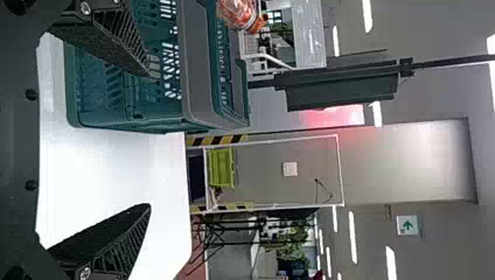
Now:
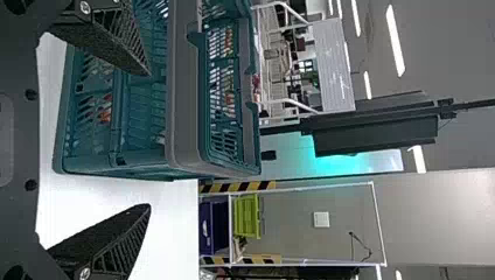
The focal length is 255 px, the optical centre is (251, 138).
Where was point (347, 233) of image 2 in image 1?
[312, 180]
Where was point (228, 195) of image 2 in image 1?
[202, 148]
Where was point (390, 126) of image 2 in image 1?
[357, 83]
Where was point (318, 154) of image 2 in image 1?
[289, 109]
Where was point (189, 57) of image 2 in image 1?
[198, 18]
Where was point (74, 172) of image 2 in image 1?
[89, 125]
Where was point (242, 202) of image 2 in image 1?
[217, 155]
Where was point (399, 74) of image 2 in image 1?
[367, 30]
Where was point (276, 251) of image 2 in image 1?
[248, 199]
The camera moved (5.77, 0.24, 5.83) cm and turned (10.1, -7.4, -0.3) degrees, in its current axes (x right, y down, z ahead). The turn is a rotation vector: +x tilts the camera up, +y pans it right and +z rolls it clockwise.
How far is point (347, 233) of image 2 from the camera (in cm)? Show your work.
Match in image 1: (312, 180)
Lens distortion: small
Without the rotation = (312, 180) rotated by (-10.1, 7.4, 0.3) degrees = (352, 231)
Disparity in x = 352 - 347 = 5 px, too small to triangulate
Depth by eye ~ 205.3 cm
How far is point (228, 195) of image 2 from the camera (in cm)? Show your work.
Match in image 1: (202, 148)
Lens distortion: small
Without the rotation = (202, 148) rotated by (-10.1, 7.4, 0.3) degrees = (235, 193)
Disparity in x = 235 - 228 = 7 px, too small to triangulate
Depth by eye ~ 214.5 cm
